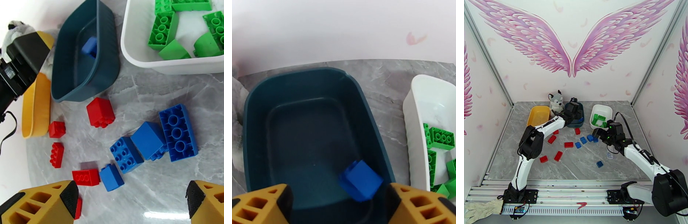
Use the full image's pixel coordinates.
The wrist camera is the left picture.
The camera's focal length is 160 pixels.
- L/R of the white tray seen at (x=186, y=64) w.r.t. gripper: Right
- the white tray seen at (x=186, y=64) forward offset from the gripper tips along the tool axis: 85mm
